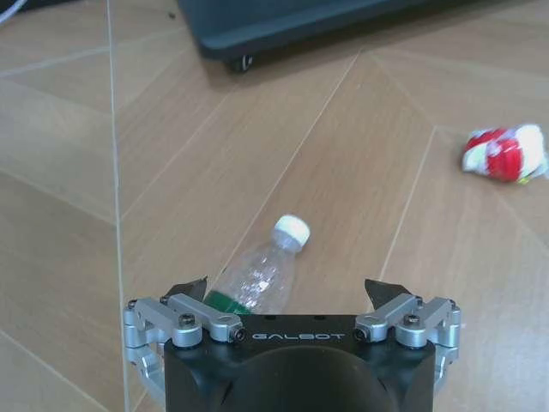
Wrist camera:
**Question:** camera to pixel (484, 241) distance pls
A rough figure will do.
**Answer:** Depth: 32 cm.

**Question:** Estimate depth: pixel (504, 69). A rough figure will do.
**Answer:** 46 cm, roughly.

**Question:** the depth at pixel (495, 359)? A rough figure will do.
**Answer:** About 27 cm from the camera.

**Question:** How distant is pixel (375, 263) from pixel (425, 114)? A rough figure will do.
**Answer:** That's roughly 22 cm.

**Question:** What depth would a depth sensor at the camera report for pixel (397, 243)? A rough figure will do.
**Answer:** It's roughly 33 cm from the lens.

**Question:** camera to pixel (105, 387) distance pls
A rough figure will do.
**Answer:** Estimated at 28 cm.

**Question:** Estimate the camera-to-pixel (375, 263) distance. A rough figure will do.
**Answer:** Roughly 32 cm.

